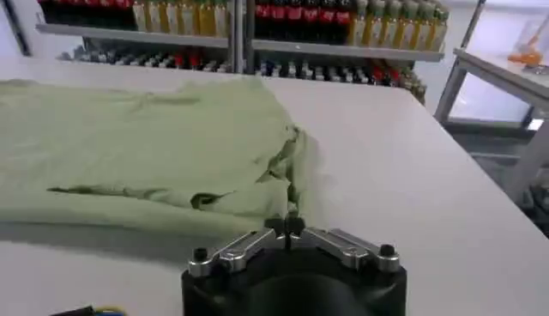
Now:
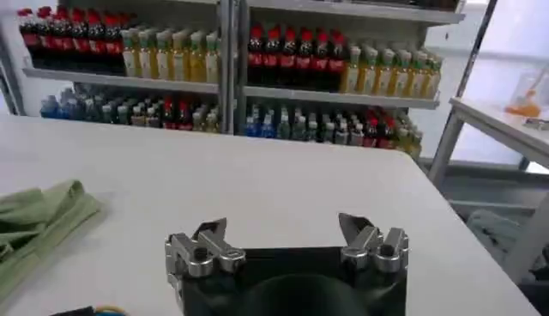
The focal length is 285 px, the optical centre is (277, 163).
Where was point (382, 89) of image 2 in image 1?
[388, 41]
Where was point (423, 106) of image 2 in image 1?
[428, 59]
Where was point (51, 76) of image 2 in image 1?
[63, 32]
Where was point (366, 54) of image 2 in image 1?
[373, 5]
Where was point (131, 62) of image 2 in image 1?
[141, 16]
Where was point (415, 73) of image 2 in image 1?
[422, 24]
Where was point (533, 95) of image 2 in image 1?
[536, 42]
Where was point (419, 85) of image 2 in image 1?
[424, 37]
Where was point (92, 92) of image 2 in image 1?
[103, 48]
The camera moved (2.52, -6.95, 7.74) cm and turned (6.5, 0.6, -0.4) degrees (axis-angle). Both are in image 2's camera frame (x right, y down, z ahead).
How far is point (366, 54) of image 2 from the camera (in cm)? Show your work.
Same point in image 1: (373, 5)
Lens distortion: small
Without the rotation = (373, 5) rotated by (-6.5, -0.6, 0.4) degrees = (366, 46)
Disparity in y = 46 - 54 = -8 px, too small to triangulate
Depth: about 120.6 cm
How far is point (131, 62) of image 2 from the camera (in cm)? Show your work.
Same point in image 1: (141, 16)
Lens distortion: small
Without the rotation = (141, 16) rotated by (-6.5, -0.6, 0.4) degrees = (145, 53)
Disparity in x = 145 - 131 = 14 px
Pixels from centre = 145 - 277 = -132 px
Depth = (focal length * move right - pixels from centre * move ahead) / disparity = (285 * 2.52 - (-132) * 7.74) / 14 = (718.2 - (-1021.68)) / 14 = 1739.88 / 14 = 124.3 cm
